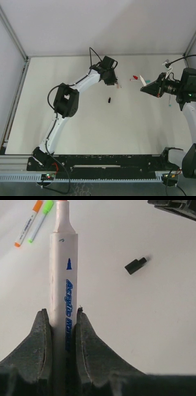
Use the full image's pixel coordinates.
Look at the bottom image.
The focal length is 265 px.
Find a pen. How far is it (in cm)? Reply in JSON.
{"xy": [61, 250], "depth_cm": 11.1}
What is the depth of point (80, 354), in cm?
8.8
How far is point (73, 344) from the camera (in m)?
0.116
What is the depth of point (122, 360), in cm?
8.4
